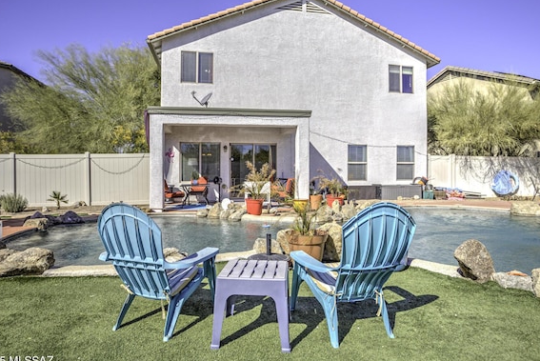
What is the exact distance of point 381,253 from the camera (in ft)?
11.0

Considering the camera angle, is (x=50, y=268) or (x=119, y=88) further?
(x=119, y=88)

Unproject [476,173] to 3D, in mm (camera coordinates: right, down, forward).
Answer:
(10155, -330, 18229)

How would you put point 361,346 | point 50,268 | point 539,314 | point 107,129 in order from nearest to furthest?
point 361,346, point 539,314, point 50,268, point 107,129

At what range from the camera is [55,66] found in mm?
20998

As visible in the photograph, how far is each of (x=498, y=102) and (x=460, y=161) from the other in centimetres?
342

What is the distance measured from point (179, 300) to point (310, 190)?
11960 millimetres

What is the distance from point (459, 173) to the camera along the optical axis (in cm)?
1829

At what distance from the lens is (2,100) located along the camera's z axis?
2281 centimetres

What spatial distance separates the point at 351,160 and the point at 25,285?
13.8 metres

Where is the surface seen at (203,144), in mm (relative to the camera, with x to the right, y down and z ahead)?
(-2861, -1559, 16102)

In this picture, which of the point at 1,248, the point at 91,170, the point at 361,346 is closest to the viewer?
the point at 361,346

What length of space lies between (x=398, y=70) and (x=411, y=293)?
589 inches

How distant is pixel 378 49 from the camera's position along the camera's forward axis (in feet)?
56.0

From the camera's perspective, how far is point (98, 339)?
3.38 metres

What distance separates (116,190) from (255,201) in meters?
6.33

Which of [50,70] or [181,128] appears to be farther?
[50,70]

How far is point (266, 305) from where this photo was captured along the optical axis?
425 cm

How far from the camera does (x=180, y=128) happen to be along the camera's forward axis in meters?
15.7

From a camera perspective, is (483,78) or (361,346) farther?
(483,78)

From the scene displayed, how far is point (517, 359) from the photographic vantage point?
119 inches

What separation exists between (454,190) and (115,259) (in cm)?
1775

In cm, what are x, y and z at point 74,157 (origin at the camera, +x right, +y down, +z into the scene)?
(-738, -87, 1425)
